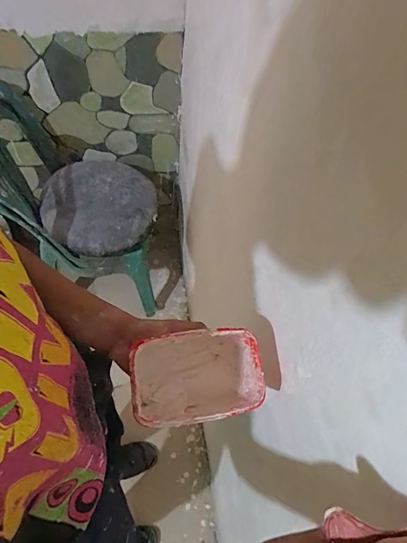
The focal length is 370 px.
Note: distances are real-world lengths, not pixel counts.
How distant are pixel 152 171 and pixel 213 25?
2.039ft

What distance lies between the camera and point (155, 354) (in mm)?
504

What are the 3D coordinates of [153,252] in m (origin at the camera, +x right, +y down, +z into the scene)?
(-0.239, -0.092, 1.779)

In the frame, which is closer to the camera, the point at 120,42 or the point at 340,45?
the point at 340,45

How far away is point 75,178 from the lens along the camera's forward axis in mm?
1230

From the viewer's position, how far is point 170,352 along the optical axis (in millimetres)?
511

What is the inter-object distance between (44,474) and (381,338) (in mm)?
297

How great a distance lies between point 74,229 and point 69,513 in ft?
2.962

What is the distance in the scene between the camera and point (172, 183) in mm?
1526

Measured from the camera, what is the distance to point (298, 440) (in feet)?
1.511

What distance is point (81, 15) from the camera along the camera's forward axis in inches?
37.87

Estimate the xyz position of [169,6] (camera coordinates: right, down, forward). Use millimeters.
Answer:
(-91, -698, 975)

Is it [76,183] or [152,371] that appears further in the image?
[76,183]

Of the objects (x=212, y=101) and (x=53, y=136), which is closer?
(x=212, y=101)

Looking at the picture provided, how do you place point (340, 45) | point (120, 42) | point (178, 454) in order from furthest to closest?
point (178, 454), point (120, 42), point (340, 45)

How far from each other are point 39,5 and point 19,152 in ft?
1.678

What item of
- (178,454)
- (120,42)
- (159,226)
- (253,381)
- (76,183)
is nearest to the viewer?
(253,381)

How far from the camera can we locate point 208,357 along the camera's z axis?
1.723 feet

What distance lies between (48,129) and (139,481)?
4.170 feet

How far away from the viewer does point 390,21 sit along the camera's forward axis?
0.265 meters

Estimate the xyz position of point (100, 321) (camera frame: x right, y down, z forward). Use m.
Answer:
(-0.135, 0.066, 0.487)

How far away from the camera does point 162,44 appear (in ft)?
3.453

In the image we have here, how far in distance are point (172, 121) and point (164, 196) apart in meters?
0.402
